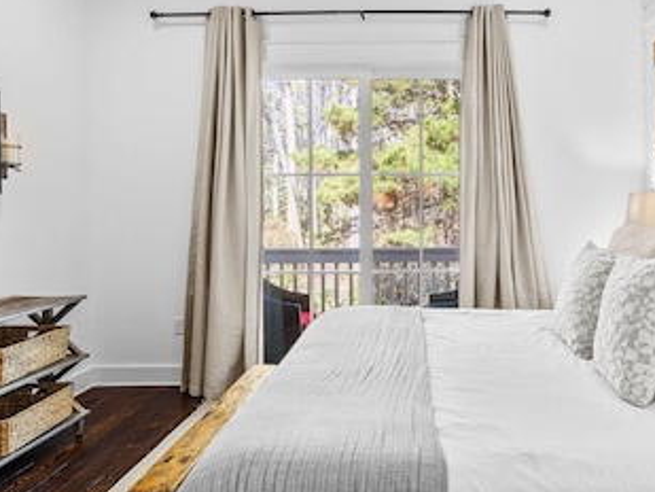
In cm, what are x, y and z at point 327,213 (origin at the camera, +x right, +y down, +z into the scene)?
(2, -22, 424)

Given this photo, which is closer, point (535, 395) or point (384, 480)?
point (384, 480)

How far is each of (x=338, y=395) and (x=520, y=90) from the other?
2.90 meters

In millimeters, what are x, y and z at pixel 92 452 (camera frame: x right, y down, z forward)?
(-1098, 987, 3299)

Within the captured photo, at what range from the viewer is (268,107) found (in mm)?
4256

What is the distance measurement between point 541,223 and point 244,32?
2243 millimetres

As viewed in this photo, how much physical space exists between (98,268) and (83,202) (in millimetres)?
435

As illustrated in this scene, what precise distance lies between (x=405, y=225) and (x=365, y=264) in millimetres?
367

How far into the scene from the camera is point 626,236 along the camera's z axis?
8.39 ft

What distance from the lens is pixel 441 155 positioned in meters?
4.07

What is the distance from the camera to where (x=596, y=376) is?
5.79 ft

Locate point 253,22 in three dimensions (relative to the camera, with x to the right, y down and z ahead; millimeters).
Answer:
(-444, -1413, 4055)

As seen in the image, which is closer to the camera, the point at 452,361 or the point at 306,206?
the point at 452,361

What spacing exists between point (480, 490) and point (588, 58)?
134 inches

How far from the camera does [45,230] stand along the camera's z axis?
3.99 metres

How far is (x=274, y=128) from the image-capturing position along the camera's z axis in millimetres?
4251

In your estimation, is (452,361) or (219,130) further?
(219,130)

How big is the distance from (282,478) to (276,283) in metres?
3.10

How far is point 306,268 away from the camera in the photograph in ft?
14.2

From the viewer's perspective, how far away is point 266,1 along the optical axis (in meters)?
4.12

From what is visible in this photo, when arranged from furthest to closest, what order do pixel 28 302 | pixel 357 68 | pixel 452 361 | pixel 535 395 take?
pixel 357 68, pixel 28 302, pixel 452 361, pixel 535 395

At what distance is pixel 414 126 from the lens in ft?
13.4

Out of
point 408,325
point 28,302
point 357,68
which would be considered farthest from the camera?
point 357,68
